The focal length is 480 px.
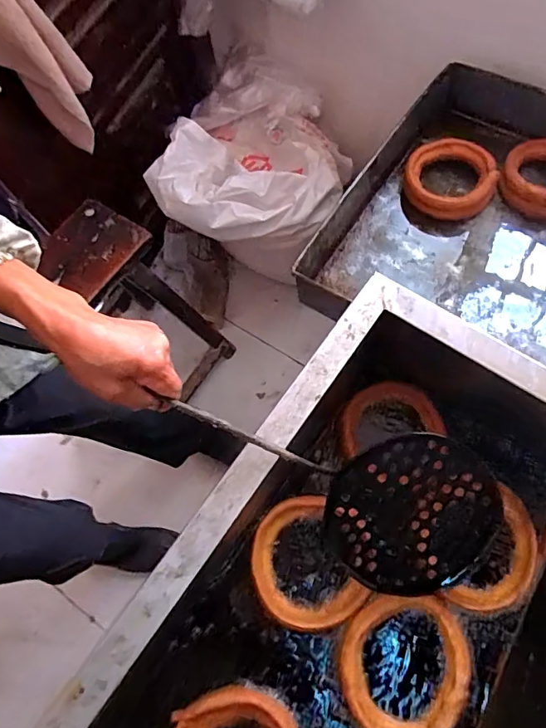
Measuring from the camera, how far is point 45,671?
1212mm

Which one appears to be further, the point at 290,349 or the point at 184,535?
the point at 290,349

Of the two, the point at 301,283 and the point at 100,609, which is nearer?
the point at 301,283

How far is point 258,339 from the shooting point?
149.3 cm

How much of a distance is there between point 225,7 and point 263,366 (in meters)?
1.011

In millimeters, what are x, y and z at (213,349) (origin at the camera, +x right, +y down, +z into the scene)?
(-160, -47, 1369)

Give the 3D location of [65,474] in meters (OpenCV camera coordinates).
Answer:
(-0.523, 0.278, 1.313)

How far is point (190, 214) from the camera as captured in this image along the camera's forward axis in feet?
3.694

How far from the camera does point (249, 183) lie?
112.9cm

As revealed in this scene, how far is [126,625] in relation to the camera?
1.679 feet

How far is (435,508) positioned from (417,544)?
0.172ft

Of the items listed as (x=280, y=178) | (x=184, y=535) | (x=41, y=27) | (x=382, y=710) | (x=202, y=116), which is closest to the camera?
(x=184, y=535)

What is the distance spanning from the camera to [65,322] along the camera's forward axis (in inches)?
17.90

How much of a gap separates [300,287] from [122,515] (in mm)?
812

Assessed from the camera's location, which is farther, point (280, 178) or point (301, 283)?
point (280, 178)

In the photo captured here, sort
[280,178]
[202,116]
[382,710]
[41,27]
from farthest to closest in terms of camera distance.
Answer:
1. [202,116]
2. [280,178]
3. [41,27]
4. [382,710]

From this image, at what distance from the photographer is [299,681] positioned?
2.091ft

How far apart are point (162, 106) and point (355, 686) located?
58.98 inches

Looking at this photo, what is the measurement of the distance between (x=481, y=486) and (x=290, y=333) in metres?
0.954

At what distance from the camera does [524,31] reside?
109.0 centimetres

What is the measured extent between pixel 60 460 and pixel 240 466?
0.939 meters

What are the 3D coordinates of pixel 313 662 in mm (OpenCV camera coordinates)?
(56, 382, 641)

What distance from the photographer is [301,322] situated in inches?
57.63
